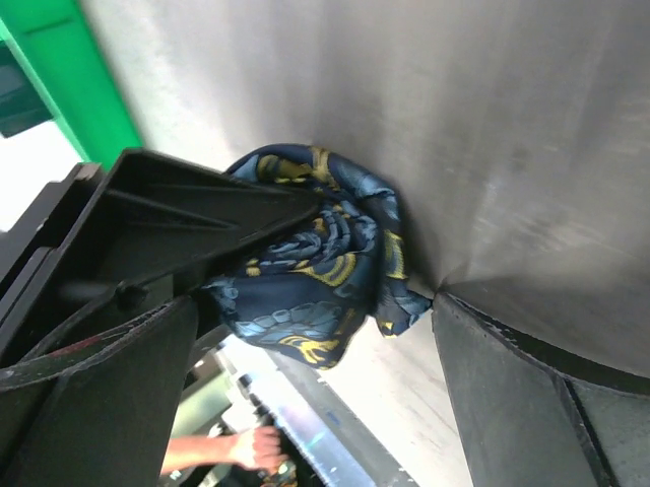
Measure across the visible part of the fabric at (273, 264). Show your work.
Real span ≈ 7.5 cm
Endpoints: (204, 287), (399, 224)
Apparent span = √((399 - 204)² + (287 - 224)²) = 205 px
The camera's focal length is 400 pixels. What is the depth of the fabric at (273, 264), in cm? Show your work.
Distance from the camera = focal length · real span / apparent span = 400 · 7.5 / 205 = 14.6 cm
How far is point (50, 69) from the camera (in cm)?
33.9
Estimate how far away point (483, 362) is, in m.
0.105
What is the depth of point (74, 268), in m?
0.124
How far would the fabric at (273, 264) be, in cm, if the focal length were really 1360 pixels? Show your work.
Distance from the camera = focal length · real span / apparent span = 1360 · 7.5 / 205 = 49.8 cm
